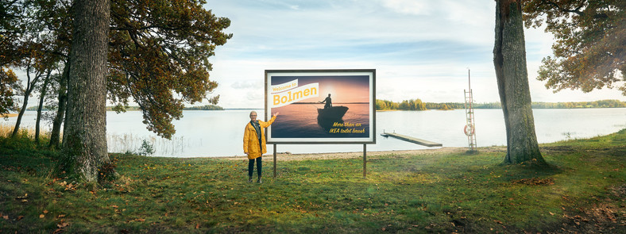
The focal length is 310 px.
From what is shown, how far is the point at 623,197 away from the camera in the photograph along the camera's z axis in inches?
291

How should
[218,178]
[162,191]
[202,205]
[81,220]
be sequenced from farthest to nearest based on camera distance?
1. [218,178]
2. [162,191]
3. [202,205]
4. [81,220]

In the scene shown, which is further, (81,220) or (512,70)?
(512,70)

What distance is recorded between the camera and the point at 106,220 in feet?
17.3

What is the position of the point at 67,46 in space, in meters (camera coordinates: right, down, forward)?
(-10.26, -2.96, 12.93)

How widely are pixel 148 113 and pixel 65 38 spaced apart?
13.8ft

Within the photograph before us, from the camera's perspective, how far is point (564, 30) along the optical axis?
57.3 ft

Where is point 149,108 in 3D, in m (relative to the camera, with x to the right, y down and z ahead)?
(-7.32, -0.39, 13.85)

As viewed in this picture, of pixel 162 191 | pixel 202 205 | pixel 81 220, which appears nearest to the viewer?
pixel 81 220

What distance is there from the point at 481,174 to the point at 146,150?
18.2 metres

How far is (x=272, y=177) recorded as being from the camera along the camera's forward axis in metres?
9.32

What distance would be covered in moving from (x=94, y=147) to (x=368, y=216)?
6906 mm

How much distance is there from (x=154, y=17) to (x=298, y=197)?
31.4 ft

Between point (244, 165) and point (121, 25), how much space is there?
26.7ft

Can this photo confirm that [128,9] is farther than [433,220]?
Yes

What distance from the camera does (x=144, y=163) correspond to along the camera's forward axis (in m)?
12.2

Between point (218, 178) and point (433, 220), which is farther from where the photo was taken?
point (218, 178)

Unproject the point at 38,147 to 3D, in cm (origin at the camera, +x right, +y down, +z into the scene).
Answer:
(-1278, 141, 1438)

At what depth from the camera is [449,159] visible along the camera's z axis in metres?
13.2

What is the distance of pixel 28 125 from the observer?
1952cm

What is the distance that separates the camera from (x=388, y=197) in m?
6.99

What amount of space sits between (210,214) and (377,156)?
10810mm

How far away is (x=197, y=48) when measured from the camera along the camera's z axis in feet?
43.6
